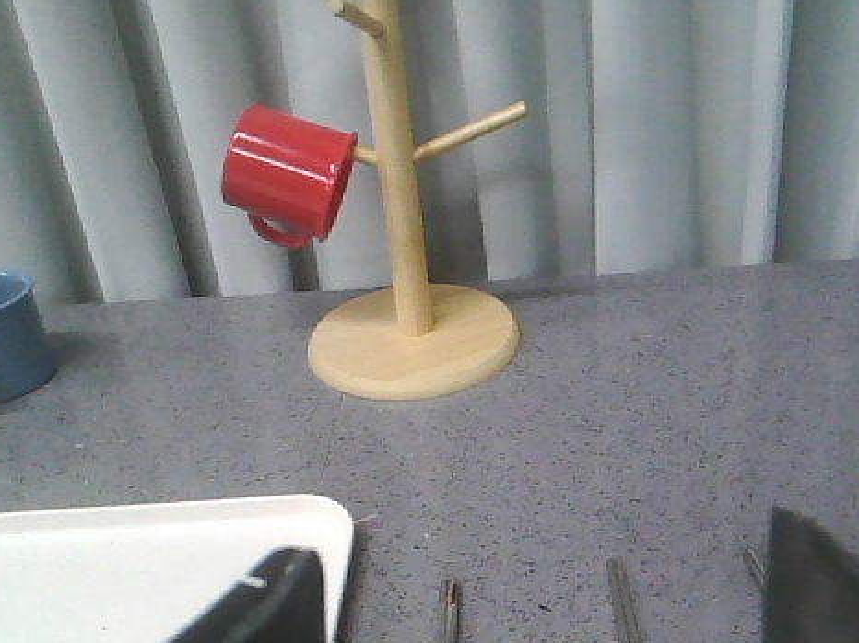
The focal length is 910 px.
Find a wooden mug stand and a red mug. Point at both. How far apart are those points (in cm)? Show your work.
Wooden mug stand: pixel (413, 341), depth ≈ 63.0 cm
Red mug: pixel (286, 166), depth ≈ 54.6 cm
Offset across the image ≈ 12.2 cm
Depth offset = 63.0 - 54.6 = 8.4 cm
Straight-line distance = √(offset across the image² + depth offset²) = √(12.2² + 8.4²) = 14.8 cm
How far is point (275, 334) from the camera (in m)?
0.672
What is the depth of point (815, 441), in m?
0.533
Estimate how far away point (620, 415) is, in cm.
56.4
